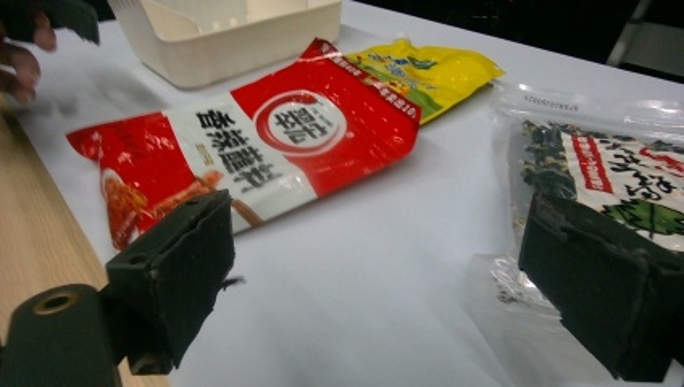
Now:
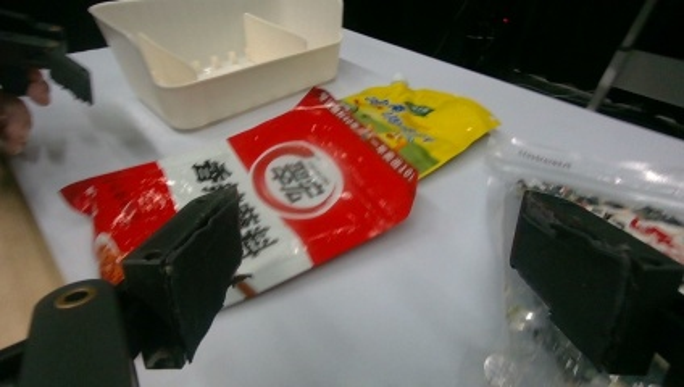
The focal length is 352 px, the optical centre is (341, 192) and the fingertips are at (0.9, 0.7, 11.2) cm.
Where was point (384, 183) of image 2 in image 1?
[388, 123]
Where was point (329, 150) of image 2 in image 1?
[333, 97]
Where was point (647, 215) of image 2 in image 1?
[658, 147]
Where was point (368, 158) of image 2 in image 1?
[372, 102]
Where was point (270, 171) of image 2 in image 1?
[273, 117]
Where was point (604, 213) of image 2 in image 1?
[612, 144]
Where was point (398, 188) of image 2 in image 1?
[402, 127]
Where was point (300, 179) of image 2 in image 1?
[304, 123]
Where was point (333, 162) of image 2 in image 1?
[336, 106]
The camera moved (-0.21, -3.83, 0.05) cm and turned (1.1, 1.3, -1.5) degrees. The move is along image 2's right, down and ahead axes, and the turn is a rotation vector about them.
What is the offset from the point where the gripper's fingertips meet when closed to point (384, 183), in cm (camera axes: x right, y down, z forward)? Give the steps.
In image 1: (388, 123)
Lens distortion: small
With the camera's turn undone = (388, 123) rotated by (-1.1, -1.3, 1.5) degrees = (381, 131)
Parallax in y = 131 − 183 = -52 px
Pixels from centre = 131 − 192 = -61 px
Depth = (focal length × move down − pixels from centre × move ahead) ÷ parallax = (352 × (-3.83) − (-61) × 0.05) ÷ (-52) = (-1348.16 − (-3.05)) ÷ (-52) = -1345.11 ÷ (-52) = 25.9 cm
Right of the camera = (x − centre x) × depth ÷ focal length = (384 − 341) × 25.9 ÷ 352 = 3.2 cm
Down from the camera = (y − centre y) × depth ÷ focal length = (183 − 192) × 25.9 ÷ 352 = -0.7 cm
From the fingertips = (right, down, depth) − fingertips = (3.2, -0.7, 25.9) − (0.9, 0.7, 11.2) = (2.3, -1.4, 14.7) cm
Between the fingers? no
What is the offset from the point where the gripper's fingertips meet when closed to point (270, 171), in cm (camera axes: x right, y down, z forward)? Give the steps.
In image 1: (273, 117)
Lens distortion: small
With the camera's turn undone = (273, 117) rotated by (-1.1, -1.3, 1.5) degrees = (267, 122)
Parallax in y = 122 − 171 = -49 px
Pixels from centre = 122 − 192 = -70 px
Depth = (focal length × move down − pixels from centre × move ahead) ÷ parallax = (352 × (-3.83) − (-70) × 0.05) ÷ (-49) = (-1348.16 − (-3.5)) ÷ (-49) = -1344.66 ÷ (-49) = 27.4 cm
Right of the camera = (x − centre x) × depth ÷ focal length = (270 − 341) × 27.4 ÷ 352 = -5.5 cm
Down from the camera = (y − centre y) × depth ÷ focal length = (171 − 192) × 27.4 ÷ 352 = -1.6 cm
From the fingertips = (right, down, depth) − fingertips = (-5.5, -1.6, 27.4) − (0.9, 0.7, 11.2) = (-6.4, -2.3, 16.2) cm
Between the fingers? no
